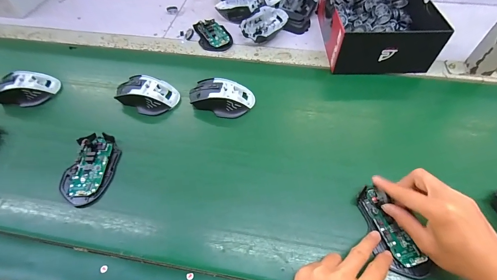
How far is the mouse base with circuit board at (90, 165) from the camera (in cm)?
38.9
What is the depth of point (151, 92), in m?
0.448
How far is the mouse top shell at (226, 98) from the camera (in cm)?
45.6
